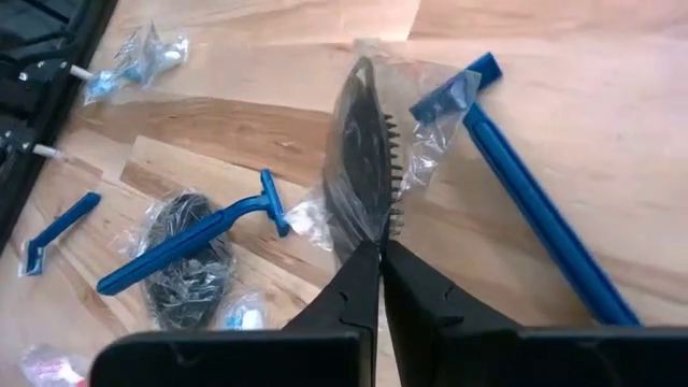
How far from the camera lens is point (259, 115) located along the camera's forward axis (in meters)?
0.224

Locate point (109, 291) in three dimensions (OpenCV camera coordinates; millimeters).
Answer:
(-132, 54, 187)

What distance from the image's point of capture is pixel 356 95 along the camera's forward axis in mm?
140

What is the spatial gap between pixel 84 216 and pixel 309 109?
0.904 feet

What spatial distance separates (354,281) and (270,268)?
118 millimetres

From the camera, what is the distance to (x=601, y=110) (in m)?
0.120

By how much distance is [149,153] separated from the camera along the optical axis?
0.960ft

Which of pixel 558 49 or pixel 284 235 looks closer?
pixel 558 49

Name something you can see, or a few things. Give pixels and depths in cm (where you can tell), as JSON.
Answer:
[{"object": "clear-wrapped black comb", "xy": [366, 176]}, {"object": "wrapped dark disc", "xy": [176, 268], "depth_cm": 19.4}, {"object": "blue razor", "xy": [189, 242], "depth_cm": 18.3}]

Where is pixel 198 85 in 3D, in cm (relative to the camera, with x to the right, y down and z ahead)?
(-12.4, -8.7, 28.0)

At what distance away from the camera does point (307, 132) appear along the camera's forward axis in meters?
0.196

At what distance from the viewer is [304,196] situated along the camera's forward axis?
0.603 ft

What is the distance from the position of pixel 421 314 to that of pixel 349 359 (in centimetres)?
3.4

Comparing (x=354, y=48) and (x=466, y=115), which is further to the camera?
(x=354, y=48)

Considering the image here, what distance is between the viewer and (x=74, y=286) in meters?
0.301

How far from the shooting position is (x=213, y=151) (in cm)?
24.2

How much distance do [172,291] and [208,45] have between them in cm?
20.4

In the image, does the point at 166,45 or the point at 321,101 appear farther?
the point at 166,45
